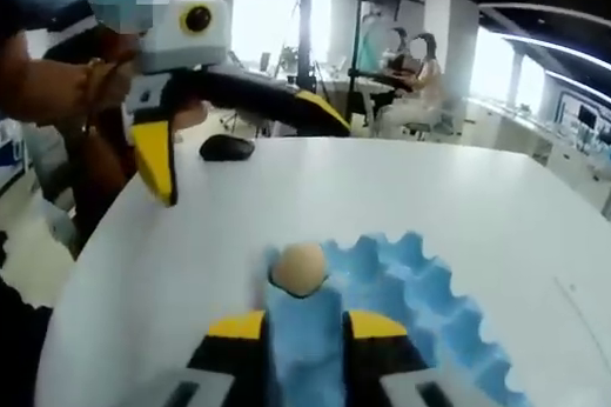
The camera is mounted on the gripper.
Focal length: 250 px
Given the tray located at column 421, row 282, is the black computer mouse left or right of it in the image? left
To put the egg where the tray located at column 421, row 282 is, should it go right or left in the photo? right
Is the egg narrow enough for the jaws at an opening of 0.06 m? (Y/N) Y
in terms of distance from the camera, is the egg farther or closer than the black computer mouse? closer
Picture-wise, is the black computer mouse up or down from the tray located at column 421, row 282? up
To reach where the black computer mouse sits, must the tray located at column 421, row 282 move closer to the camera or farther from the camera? farther
